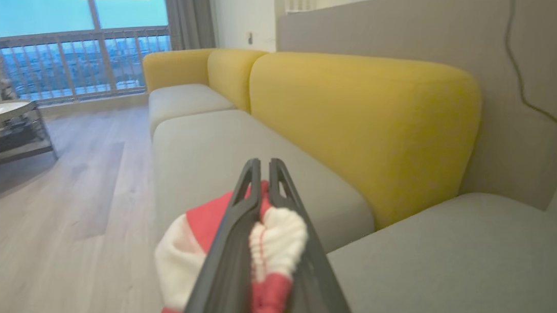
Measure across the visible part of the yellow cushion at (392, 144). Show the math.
Actual size: about 71.2 cm
Edges: (282, 135), (471, 151)
Apparent size = sqrt((471 - 282)^2 + (151 - 135)^2) = 190 px
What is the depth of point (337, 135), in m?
0.843
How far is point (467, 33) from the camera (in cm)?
69.1
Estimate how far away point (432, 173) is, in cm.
68.3
